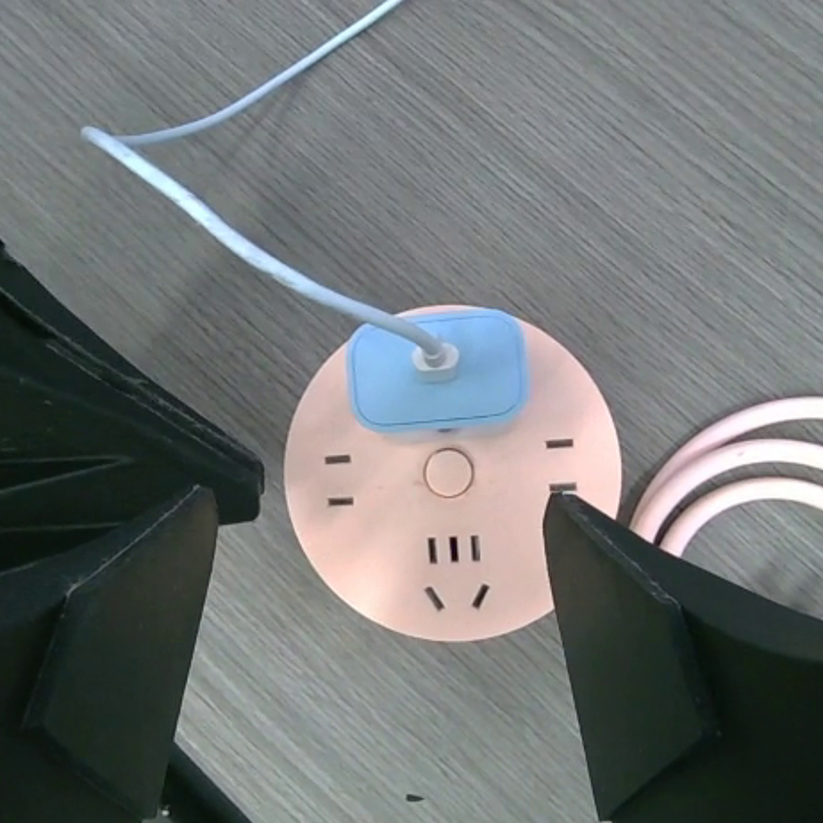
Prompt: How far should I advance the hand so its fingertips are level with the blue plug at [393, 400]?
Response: Around 2.9 centimetres

